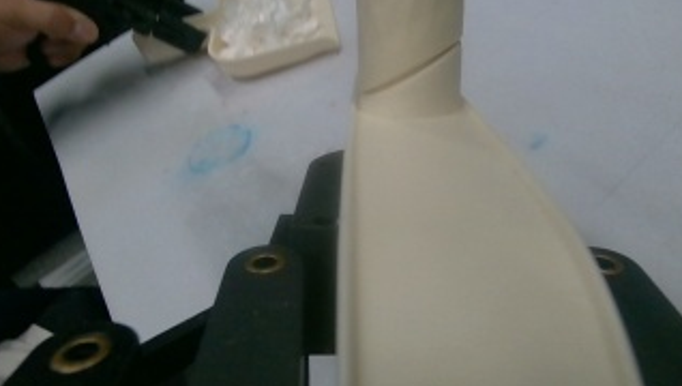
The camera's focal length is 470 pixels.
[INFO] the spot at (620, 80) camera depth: 24.7 centimeters
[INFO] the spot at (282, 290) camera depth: 6.7 centimeters
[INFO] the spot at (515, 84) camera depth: 27.2 centimeters
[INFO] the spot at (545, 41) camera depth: 28.9 centimeters
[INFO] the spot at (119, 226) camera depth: 31.3 centimeters
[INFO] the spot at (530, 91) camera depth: 26.4 centimeters
